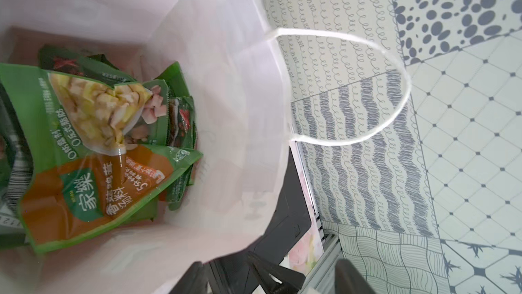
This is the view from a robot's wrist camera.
can u tell if the packet at (x=92, y=181) is left or right of gripper Compared with the jaws, the packet at (x=92, y=181) is off to the left.
